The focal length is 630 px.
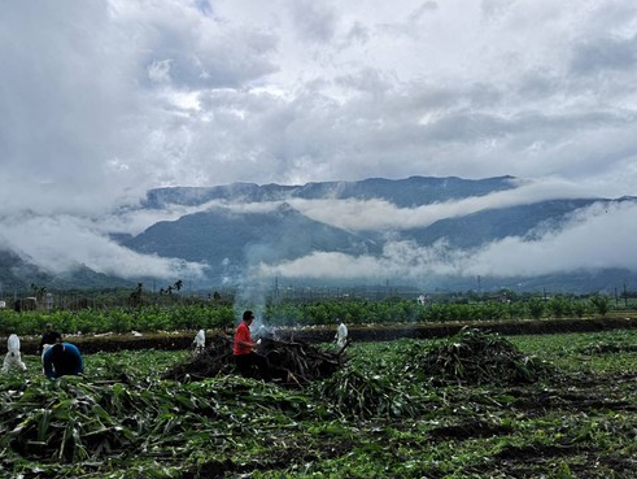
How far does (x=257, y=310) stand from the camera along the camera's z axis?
26955 mm

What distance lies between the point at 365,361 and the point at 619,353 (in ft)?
34.0

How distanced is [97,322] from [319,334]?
1117 centimetres

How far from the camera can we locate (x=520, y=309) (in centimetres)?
4642

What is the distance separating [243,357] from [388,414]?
132 inches

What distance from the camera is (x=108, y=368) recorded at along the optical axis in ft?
34.3

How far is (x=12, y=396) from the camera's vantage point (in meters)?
8.56

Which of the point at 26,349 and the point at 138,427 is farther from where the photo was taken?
the point at 26,349

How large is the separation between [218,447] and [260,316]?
1923 cm

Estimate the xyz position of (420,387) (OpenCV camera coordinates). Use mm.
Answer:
(2004, 2896, 12387)

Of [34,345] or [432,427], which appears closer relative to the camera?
[432,427]

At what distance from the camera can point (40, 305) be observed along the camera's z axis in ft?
181

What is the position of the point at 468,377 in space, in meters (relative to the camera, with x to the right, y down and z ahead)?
(3.27, 2.99, 13.75)

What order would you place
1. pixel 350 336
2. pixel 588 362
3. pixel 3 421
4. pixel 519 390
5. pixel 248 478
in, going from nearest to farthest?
pixel 248 478, pixel 3 421, pixel 519 390, pixel 588 362, pixel 350 336

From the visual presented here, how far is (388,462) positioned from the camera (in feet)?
24.0

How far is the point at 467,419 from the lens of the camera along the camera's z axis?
9698 mm

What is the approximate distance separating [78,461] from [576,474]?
5.72 metres

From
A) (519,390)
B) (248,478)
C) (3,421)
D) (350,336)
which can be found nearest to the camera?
(248,478)

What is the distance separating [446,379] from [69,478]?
865cm

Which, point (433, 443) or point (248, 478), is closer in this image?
point (248, 478)

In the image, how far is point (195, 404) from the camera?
31.1ft

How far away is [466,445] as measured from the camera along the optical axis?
8.21 m

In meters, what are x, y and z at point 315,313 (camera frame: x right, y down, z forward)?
(-0.15, 4.28, 36.49)
